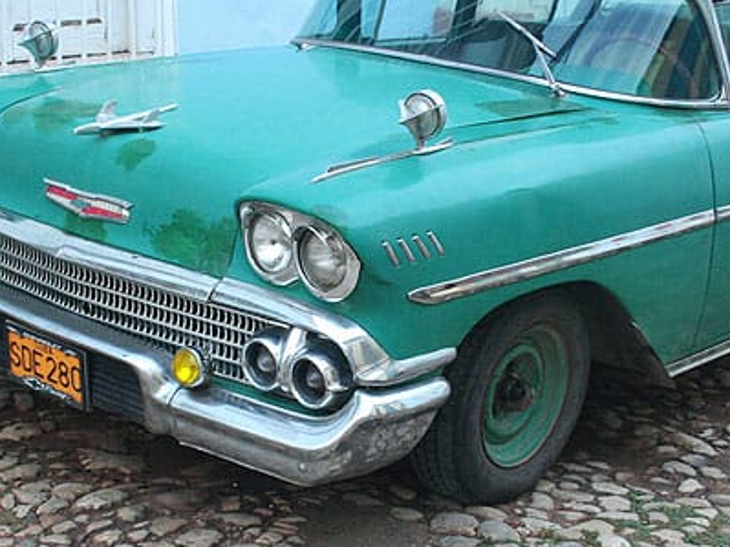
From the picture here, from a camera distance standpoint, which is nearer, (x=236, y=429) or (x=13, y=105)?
(x=236, y=429)

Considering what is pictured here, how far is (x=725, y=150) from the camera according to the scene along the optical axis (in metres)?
4.65

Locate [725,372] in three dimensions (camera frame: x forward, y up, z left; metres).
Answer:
(5.61, -0.35, -1.29)

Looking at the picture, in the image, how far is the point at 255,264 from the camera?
12.3ft

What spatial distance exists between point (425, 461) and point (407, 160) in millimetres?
801

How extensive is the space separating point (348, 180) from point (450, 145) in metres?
0.41

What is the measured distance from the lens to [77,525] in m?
4.16

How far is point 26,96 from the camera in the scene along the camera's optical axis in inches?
182

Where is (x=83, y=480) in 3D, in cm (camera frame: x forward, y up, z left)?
(444, -58, 80)

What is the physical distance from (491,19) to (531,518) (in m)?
1.62

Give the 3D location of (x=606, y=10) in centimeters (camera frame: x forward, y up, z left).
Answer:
(483, 80, -74)

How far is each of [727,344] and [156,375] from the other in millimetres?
1910

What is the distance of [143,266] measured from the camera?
12.9 ft

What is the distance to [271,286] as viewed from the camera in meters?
3.76

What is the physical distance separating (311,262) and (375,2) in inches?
71.7

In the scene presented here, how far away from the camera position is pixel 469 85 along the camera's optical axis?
4.76m

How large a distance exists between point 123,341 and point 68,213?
0.40m

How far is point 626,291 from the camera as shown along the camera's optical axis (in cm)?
436

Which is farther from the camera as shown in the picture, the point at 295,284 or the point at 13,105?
the point at 13,105

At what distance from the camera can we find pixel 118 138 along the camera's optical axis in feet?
13.7

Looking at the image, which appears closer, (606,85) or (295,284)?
(295,284)
